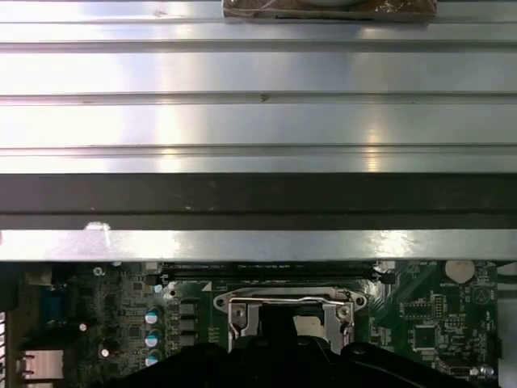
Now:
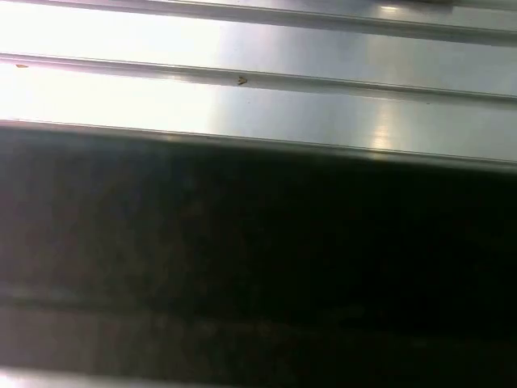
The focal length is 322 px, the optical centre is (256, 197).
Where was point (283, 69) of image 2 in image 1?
[293, 87]
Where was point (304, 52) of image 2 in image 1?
[309, 72]
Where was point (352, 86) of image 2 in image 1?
[350, 96]
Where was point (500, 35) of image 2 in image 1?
[465, 43]
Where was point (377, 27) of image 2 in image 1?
[366, 45]
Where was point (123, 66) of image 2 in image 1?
[164, 96]
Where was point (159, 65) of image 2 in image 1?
[193, 93]
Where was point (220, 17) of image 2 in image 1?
[239, 49]
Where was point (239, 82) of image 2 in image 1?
[262, 99]
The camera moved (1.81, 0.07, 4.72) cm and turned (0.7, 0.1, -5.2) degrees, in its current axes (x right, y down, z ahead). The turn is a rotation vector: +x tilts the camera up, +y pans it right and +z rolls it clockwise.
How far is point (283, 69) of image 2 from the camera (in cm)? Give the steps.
Match in image 1: (293, 87)
Lens distortion: small
Without the rotation = (293, 87) rotated by (-0.7, -0.1, 5.2) degrees = (302, 95)
Parallax in y = 95 - 69 = 26 px
Pixels from centre = 95 - 197 = -102 px
Depth = (focal length · move down - pixels from centre · move ahead) / parallax = (322 · 0.07 - (-102) · 4.72) / 26 = (22.54 - (-481.44)) / 26 = 503.98 / 26 = 19.4 cm
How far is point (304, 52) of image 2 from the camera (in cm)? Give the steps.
Match in image 1: (309, 72)
Lens distortion: small
Without the rotation = (309, 72) rotated by (-0.7, -0.1, 5.2) degrees = (319, 82)
Parallax in y = 82 - 52 = 30 px
Pixels from centre = 82 - 197 = -115 px
Depth = (focal length · move down - pixels from centre · move ahead) / parallax = (322 · 0.07 - (-115) · 4.72) / 30 = (22.54 - (-542.8)) / 30 = 565.34 / 30 = 18.8 cm
